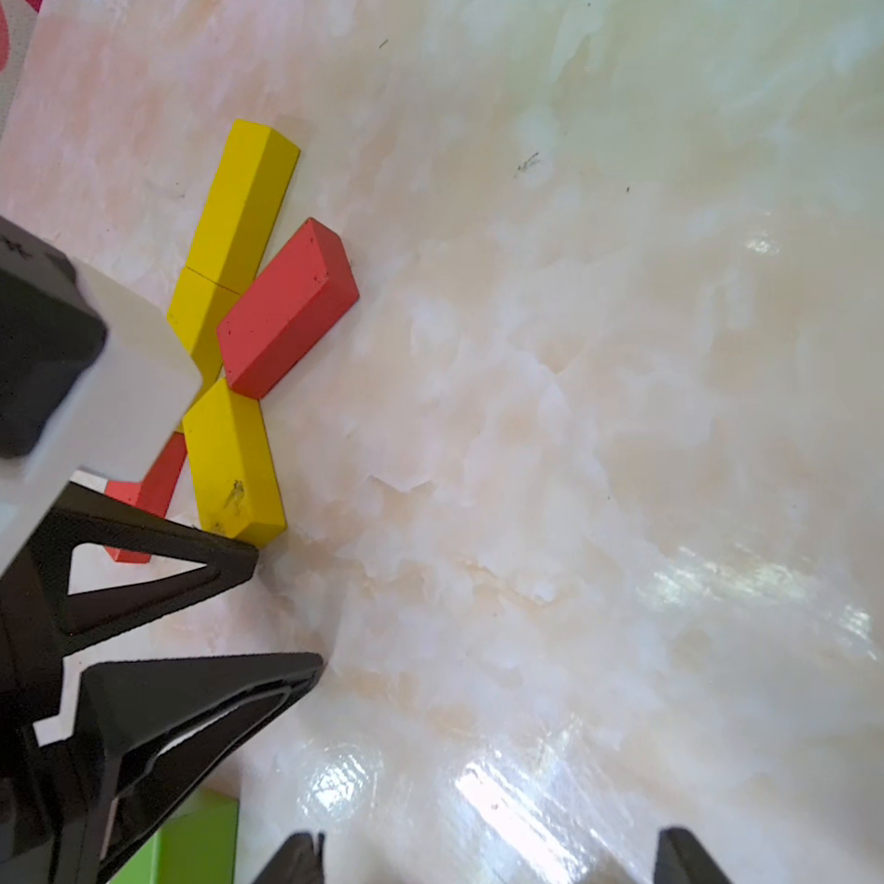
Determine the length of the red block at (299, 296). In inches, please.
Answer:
2.5 inches.
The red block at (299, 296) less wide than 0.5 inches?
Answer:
No.
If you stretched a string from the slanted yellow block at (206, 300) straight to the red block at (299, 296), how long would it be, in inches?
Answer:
2.4 inches.
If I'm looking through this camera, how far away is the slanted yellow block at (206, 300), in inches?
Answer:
10.1 inches.
